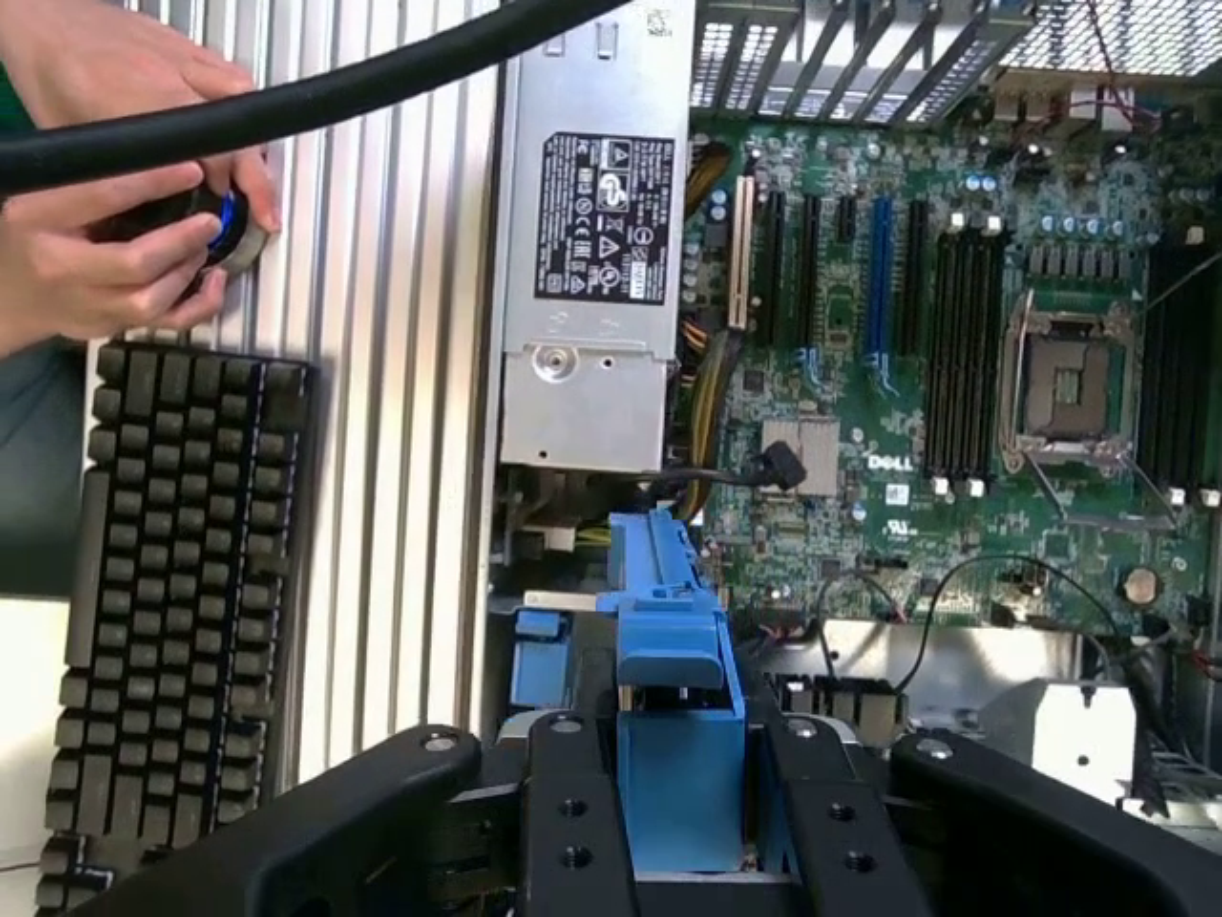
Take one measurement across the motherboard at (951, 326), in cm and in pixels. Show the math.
Physical size ≈ 25.9 cm
Opposite edges: (949, 568), (954, 128)
Apparent size = √((954 - 949)² + (568 - 128)²) = 440 px
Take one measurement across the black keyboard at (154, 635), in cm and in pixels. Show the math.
Physical size ≈ 12.1 cm
Opposite edges: (69, 626), (275, 649)
Apparent size = √((275 - 69)² + (649 - 626)²) = 207 px
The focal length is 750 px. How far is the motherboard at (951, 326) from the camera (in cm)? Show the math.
Depth = focal length · physical size / apparent size = 750 · 25.9 / 440 = 44.1 cm
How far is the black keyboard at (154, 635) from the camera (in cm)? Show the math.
Depth = focal length · physical size / apparent size = 750 · 12.1 / 207 = 43.8 cm
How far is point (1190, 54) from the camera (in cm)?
38.3
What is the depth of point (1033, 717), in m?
0.364
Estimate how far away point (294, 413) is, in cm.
44.2
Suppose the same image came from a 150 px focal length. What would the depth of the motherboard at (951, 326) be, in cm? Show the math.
Depth = focal length · physical size / apparent size = 150 · 25.9 / 440 = 8.8 cm
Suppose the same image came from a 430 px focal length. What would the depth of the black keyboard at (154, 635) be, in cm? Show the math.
Depth = focal length · physical size / apparent size = 430 · 12.1 / 207 = 25.1 cm
